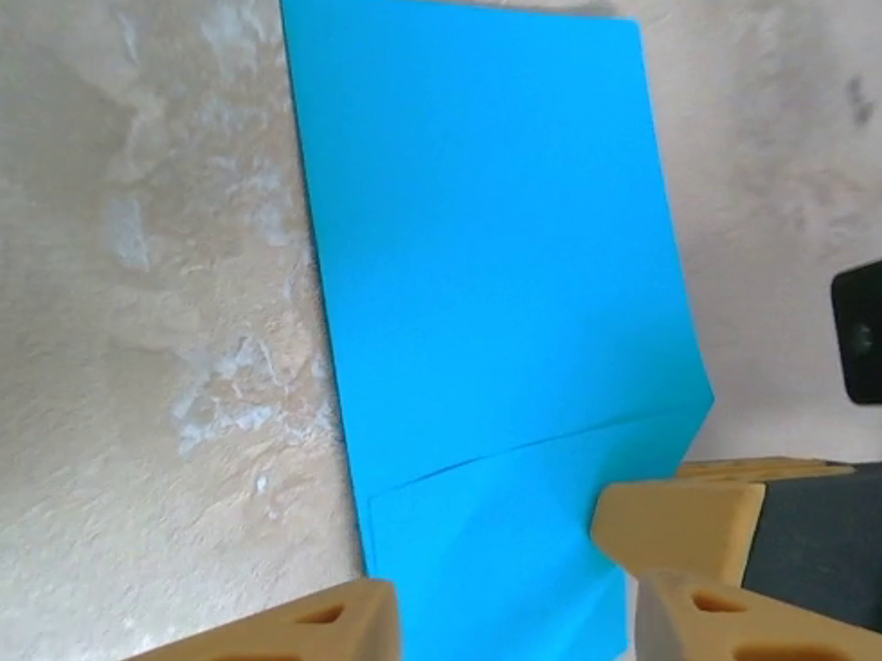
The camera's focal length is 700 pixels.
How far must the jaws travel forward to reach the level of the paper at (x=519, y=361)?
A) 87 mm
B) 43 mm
A) 87 mm
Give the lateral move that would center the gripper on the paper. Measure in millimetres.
2 mm to the right.
